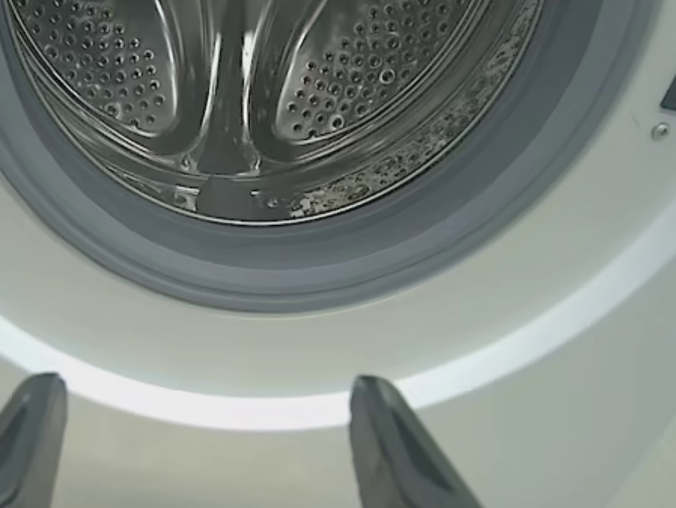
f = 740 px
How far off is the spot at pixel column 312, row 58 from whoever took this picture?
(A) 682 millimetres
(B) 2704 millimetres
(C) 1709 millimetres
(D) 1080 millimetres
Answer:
A
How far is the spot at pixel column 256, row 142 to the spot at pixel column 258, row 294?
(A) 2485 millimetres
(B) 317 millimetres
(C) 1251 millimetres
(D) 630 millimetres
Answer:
B
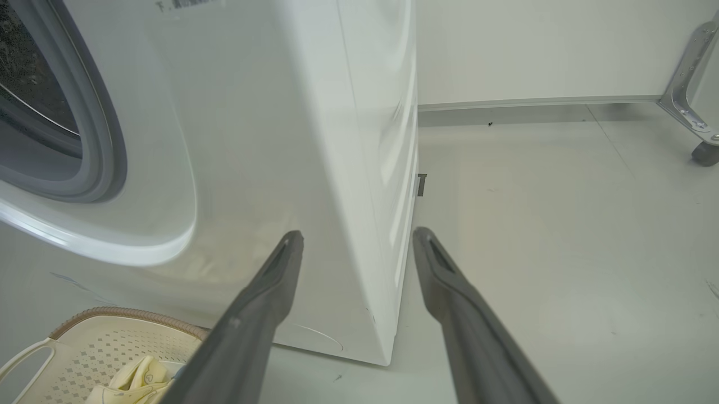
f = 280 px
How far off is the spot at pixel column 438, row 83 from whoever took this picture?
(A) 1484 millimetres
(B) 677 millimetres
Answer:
B
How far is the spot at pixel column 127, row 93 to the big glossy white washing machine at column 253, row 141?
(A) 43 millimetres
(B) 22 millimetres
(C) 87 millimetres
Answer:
C
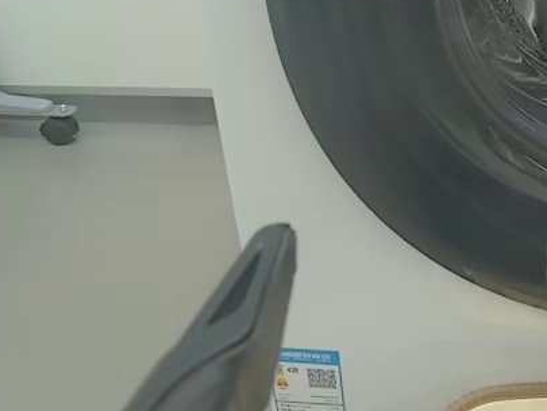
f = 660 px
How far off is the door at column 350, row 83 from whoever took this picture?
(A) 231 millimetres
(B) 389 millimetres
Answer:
B
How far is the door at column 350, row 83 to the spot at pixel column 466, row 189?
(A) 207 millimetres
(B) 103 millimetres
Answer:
B
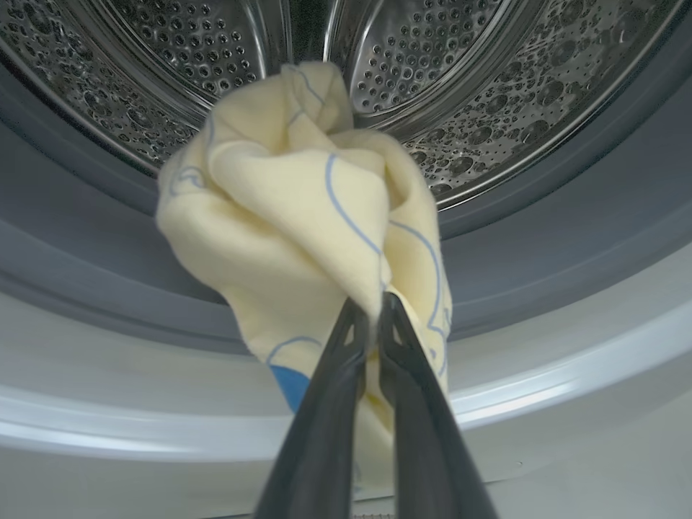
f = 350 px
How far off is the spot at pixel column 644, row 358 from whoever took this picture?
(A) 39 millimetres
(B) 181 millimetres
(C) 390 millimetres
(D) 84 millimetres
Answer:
B
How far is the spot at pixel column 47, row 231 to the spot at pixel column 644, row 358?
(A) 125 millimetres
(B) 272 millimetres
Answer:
B
